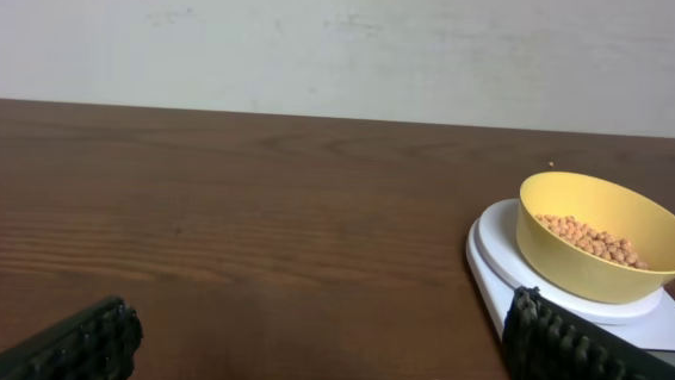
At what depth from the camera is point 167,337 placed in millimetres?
264

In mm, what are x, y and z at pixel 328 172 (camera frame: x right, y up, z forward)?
(-11, 22, 472)

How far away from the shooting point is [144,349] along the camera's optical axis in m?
0.26

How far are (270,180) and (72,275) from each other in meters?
0.21

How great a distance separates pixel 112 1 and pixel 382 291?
0.51 m

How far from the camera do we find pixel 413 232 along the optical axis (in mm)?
389

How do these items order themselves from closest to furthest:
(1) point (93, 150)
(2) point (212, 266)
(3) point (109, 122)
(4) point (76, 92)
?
(2) point (212, 266) → (1) point (93, 150) → (3) point (109, 122) → (4) point (76, 92)

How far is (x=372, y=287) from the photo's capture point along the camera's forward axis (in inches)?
12.70

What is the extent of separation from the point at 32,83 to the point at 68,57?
75mm

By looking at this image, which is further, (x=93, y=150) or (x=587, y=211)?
(x=93, y=150)

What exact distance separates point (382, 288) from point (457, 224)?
0.427 ft

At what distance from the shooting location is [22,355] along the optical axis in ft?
0.21

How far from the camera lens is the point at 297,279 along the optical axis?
32.2 cm

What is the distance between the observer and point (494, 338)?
29.3cm

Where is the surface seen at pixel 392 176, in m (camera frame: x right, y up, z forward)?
(0.067, 0.016, 0.475)

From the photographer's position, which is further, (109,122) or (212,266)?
(109,122)

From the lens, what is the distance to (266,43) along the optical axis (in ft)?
1.79
